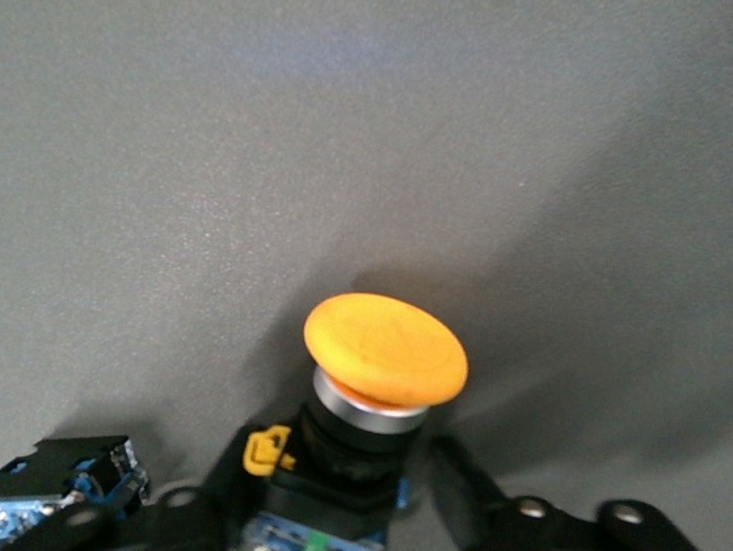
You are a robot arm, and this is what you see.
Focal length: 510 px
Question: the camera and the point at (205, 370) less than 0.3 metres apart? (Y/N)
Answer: Y

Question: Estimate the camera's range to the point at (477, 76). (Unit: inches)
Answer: The estimated depth of the point at (477, 76) from the camera is 4.6 inches.

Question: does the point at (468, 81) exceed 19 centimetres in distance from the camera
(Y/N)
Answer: N

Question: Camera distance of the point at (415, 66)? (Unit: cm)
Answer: In this image, the depth of the point at (415, 66) is roughly 11.7 centimetres.

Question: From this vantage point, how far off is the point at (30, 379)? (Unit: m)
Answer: The depth of the point at (30, 379) is 0.157 metres.

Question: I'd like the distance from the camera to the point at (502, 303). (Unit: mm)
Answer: The point at (502, 303) lies at roughly 131 millimetres from the camera.

